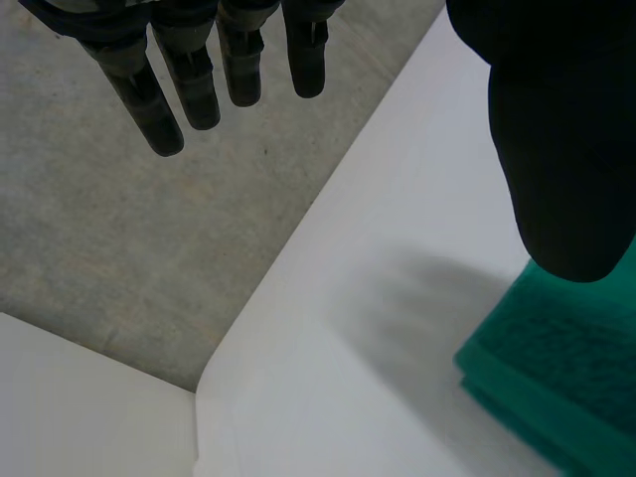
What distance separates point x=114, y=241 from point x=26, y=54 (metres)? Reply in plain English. Point x=114, y=241 and point x=26, y=54 sit about 0.24 m from each other.
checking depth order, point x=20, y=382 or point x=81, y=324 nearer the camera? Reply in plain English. Of point x=20, y=382 and point x=81, y=324, nearest the camera position is point x=20, y=382.
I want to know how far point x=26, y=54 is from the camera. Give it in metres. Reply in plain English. The camera sees point x=26, y=54 at a depth of 0.45 m.
